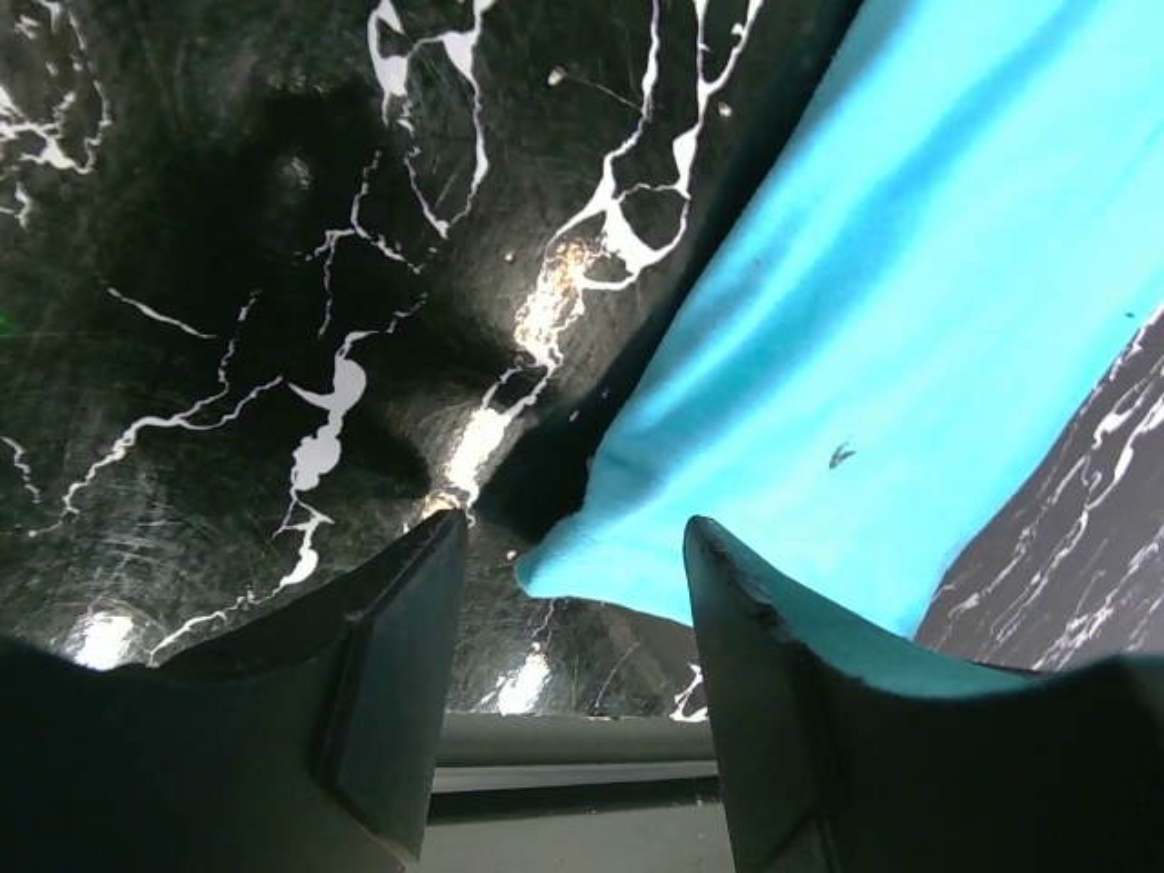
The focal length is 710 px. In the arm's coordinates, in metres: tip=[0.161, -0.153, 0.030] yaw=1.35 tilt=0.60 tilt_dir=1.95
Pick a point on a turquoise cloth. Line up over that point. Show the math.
Turquoise cloth: at (939, 268)
Going straight down, the gripper lands at: (527, 479)
Gap right in the picture ≈ 0.120 m
Gap up in the picture ≈ 0.037 m
Picture right, in the arm's axes = (cos(yaw), sin(yaw)) = (cos(1.35), sin(1.35)) = (0.219, 0.976)
Picture up, in the arm's axes = (-sin(yaw), cos(yaw)) = (-0.976, 0.219)
Move = gap right × picture right + gap up × picture up = 0.120 × (0.219, 0.976) + 0.037 × (-0.976, 0.219) = (-0.010, 0.125) m
Target = tip + move = (0.161, -0.153) + (-0.010, 0.125) = (0.151, -0.028) m
Distance to move = √((-0.010)² + 0.125²) = 0.125 m
Lined up before moving (within 0.02 m)? 0.125 ≥ 0.02, so no
